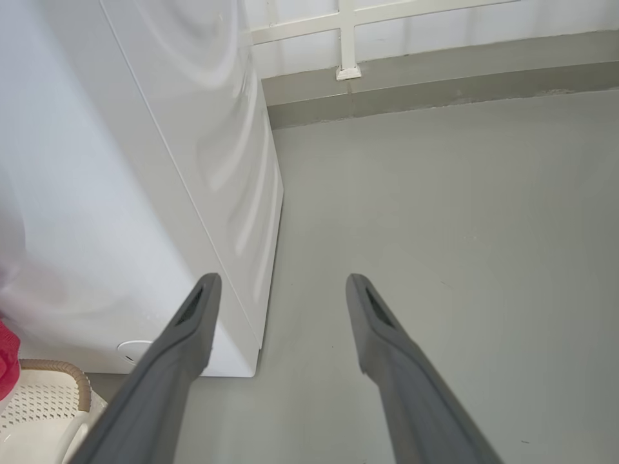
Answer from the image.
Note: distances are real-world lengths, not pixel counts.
point-to-point distance the spot at <158, 309>–the spot at <6, 260>: 15 cm
the spot at <472, 291> farther than the spot at <66, 61> by: 35 cm
distance from camera to the spot at <6, 260>: 26 cm
estimated depth of the spot at <158, 309>: 29 cm
camera range to the spot at <218, 375>: 41 cm
the spot at <42, 178> depth value: 18 cm
